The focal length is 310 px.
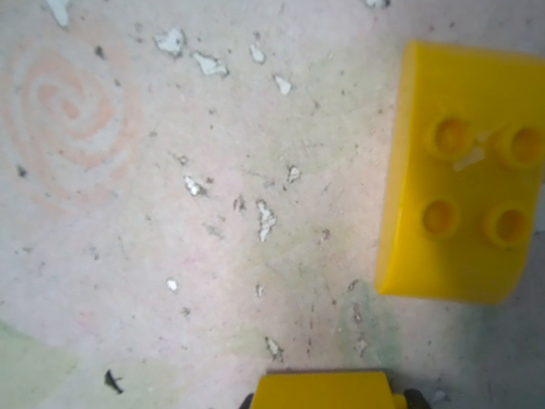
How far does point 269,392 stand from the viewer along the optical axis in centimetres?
8.6

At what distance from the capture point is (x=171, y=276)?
0.317 ft

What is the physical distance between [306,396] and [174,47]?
9.5 cm

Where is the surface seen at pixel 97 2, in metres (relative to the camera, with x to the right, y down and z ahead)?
(-0.043, -0.048, 0.093)

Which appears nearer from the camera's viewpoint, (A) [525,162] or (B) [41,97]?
(A) [525,162]

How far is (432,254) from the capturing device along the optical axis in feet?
0.212

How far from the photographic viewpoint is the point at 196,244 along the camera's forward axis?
0.094 meters

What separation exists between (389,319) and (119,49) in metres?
0.102

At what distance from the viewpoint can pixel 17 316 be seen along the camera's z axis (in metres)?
0.106

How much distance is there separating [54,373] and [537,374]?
151mm

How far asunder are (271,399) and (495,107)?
0.088 meters

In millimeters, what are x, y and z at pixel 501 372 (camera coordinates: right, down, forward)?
(72, 49, 82)

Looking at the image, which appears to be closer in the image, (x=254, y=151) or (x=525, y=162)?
(x=525, y=162)

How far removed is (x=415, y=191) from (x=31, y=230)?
0.350 ft

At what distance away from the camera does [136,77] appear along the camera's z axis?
0.093m

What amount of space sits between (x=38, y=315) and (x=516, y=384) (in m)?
0.149

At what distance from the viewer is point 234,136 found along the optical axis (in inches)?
3.53

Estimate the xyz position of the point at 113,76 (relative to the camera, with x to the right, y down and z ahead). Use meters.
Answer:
(-0.041, -0.031, 0.094)

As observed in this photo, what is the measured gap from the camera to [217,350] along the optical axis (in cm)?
9.6

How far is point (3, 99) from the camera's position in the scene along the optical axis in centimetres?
10.0

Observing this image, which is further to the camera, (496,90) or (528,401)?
(528,401)
